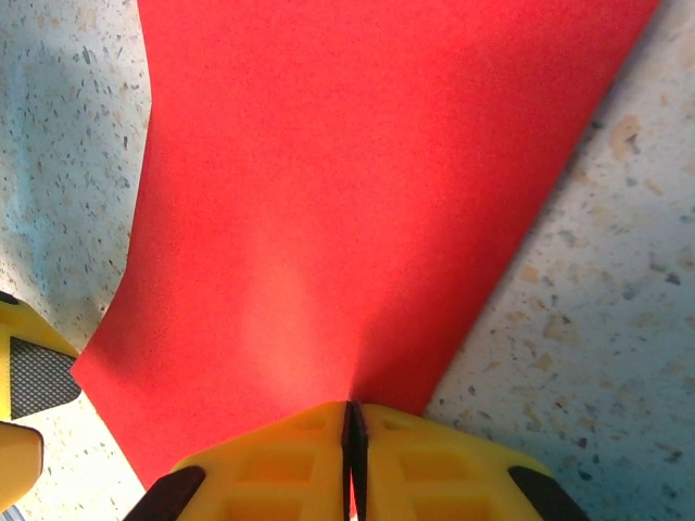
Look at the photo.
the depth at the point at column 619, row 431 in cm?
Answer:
6.5 centimetres
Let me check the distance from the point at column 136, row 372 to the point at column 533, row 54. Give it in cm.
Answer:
13.8 centimetres
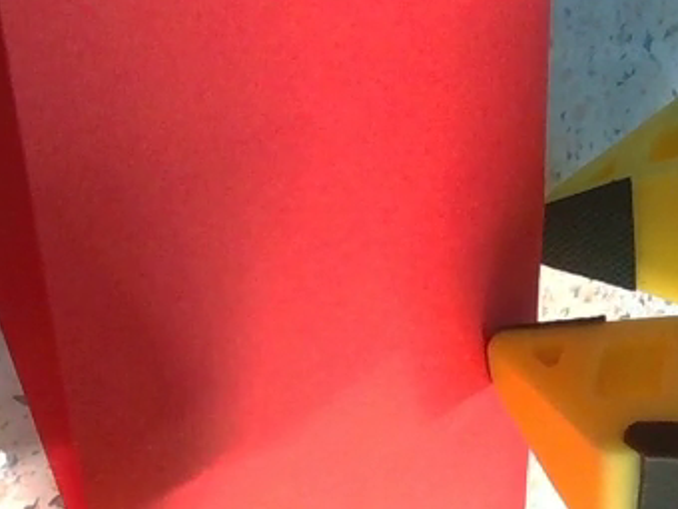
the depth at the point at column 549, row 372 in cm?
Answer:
12.3 centimetres
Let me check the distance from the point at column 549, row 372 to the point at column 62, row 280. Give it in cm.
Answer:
7.7 centimetres
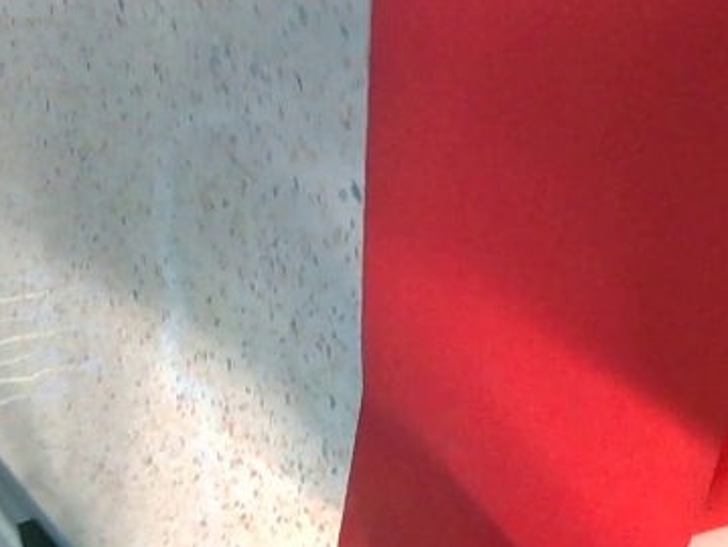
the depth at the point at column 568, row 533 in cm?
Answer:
14.6 centimetres
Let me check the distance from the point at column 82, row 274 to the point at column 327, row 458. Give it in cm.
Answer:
18.8 centimetres
